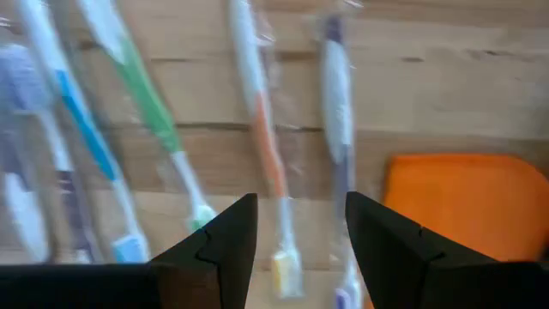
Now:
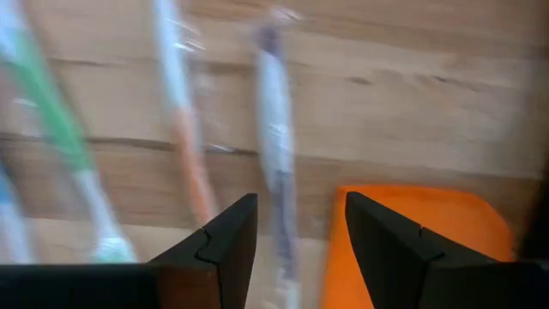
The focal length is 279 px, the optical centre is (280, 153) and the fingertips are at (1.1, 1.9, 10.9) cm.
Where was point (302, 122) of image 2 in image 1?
[361, 100]
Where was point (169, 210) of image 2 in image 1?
[249, 182]
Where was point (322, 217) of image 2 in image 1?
[378, 183]
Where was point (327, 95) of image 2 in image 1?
[384, 75]
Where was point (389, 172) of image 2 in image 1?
[439, 142]
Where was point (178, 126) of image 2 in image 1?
[254, 110]
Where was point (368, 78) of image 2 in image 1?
[422, 56]
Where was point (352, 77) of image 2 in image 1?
[408, 57]
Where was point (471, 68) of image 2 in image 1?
[520, 39]
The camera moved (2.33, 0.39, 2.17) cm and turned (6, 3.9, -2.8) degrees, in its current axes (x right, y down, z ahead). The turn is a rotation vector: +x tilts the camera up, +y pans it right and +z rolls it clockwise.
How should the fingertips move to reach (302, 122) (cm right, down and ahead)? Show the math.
In image 1: (361, 100)
Lens distortion: small
Without the rotation = (361, 100) rotated by (-6, -3.9, 2.8) degrees = (342, 134)
Shift in x = 342 − 302 = 40 px
Pixels from centre = 342 − 280 = 62 px
Depth = (focal length × move right − pixels from centre × move ahead) ÷ shift = (279 × 2.33 − 62 × 2.17) ÷ 40 = (650.07 − 134.54) ÷ 40 = 515.53 ÷ 40 = 12.9 cm
Right of the camera = (x − centre x) × depth ÷ focal length = (302 − 280) × 12.9 ÷ 279 = 1.0 cm
Down from the camera = (y − centre y) × depth ÷ focal length = (122 − 153) × 12.9 ÷ 279 = -1.4 cm
From the fingertips = (right, down, depth) − fingertips = (1.0, -1.4, 12.9) − (1.1, 1.9, 10.9) = (-0.1, -3.3, 2.0) cm
Between the fingers? no
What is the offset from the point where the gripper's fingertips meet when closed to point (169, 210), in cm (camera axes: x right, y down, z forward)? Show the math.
In image 1: (249, 182)
Lens distortion: small
Without the rotation = (249, 182) rotated by (-6, -3.9, 2.8) degrees = (227, 210)
Shift in x = 227 − 169 = 58 px
Pixels from centre = 227 − 280 = -53 px
Depth = (focal length × move right − pixels from centre × move ahead) ÷ shift = (279 × 2.33 − (-53) × 2.17) ÷ 58 = (650.07 − (-115.01)) ÷ 58 = 765.08 ÷ 58 = 13.2 cm
Right of the camera = (x − centre x) × depth ÷ focal length = (169 − 280) × 13.2 ÷ 279 = -5.3 cm
Down from the camera = (y − centre y) × depth ÷ focal length = (210 − 153) × 13.2 ÷ 279 = 2.7 cm
From the fingertips = (right, down, depth) − fingertips = (-5.3, 2.7, 13.2) − (1.1, 1.9, 10.9) = (-6.4, 0.8, 2.3) cm
Between the fingers? no
